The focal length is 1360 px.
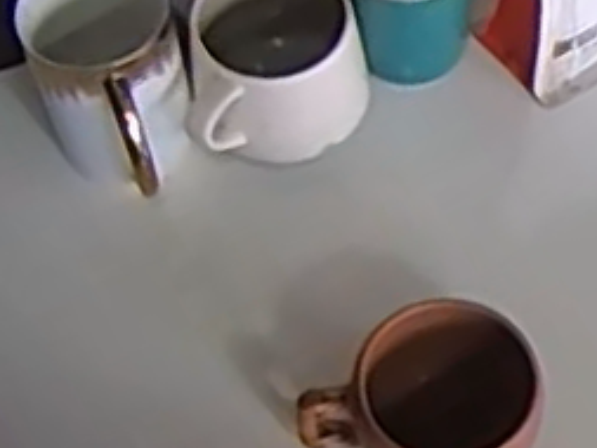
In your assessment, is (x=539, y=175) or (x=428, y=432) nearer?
(x=428, y=432)

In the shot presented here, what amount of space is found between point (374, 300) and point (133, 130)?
5.39 inches

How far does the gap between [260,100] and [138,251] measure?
0.096 meters

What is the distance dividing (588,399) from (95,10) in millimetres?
294

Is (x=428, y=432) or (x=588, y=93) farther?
(x=588, y=93)

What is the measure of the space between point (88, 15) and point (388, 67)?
5.92 inches

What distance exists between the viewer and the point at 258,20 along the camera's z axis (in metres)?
0.693

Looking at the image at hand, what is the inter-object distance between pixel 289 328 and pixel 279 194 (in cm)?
7.2

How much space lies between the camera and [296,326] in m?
0.634

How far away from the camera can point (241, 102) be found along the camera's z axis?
0.635m

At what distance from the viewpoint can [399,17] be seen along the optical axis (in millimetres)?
668

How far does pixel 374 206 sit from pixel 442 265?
1.78 inches

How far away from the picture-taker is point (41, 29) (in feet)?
2.150

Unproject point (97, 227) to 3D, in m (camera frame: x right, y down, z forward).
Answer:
(-0.098, 0.002, 0.674)

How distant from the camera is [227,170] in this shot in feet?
2.203

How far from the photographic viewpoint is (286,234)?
0.657 metres

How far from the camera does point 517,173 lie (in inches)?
27.16

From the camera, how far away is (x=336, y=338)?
62.6 centimetres

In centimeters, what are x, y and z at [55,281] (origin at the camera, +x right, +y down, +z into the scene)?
(-11.6, 2.8, 66.2)

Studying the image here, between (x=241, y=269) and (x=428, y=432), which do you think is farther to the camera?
(x=241, y=269)

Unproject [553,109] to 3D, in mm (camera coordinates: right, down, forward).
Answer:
(132, -59, 698)
